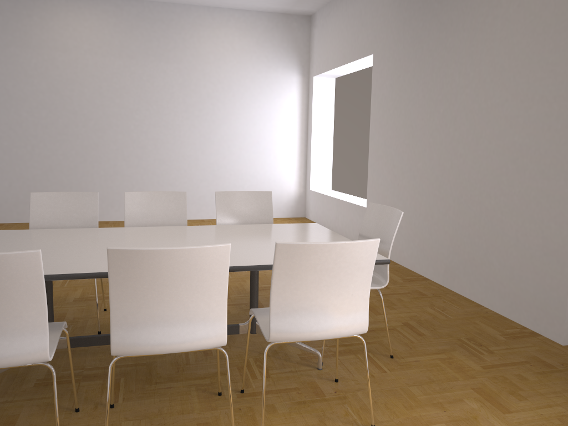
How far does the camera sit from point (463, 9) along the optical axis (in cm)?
438

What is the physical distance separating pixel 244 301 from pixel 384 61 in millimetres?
3408

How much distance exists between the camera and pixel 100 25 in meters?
7.60

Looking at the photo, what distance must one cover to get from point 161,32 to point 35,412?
6.65m

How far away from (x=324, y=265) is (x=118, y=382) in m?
1.44

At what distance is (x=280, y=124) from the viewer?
8.55 metres

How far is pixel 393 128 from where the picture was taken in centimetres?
565

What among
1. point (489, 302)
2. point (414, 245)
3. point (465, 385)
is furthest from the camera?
point (414, 245)

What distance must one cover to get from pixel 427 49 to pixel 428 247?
1986 millimetres

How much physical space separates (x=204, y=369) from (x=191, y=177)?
5.64 metres

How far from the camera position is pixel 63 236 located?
3.07m

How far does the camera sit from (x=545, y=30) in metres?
3.48

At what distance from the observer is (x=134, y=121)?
7.91 m

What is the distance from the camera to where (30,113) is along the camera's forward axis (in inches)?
295

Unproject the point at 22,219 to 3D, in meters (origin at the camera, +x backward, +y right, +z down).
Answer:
(-7.65, -4.07, 0.27)

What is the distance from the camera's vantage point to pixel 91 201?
373 cm

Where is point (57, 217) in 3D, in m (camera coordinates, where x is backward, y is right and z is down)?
(-3.66, -1.68, 0.11)

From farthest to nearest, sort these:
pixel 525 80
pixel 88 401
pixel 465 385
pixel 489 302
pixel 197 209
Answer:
pixel 197 209 > pixel 489 302 > pixel 525 80 > pixel 465 385 > pixel 88 401

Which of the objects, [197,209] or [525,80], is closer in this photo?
[525,80]

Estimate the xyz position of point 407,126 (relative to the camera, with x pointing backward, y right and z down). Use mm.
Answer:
(-5347, 1342, -826)

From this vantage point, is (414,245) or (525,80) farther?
(414,245)

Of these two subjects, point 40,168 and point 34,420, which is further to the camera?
point 40,168

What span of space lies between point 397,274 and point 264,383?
3.18m
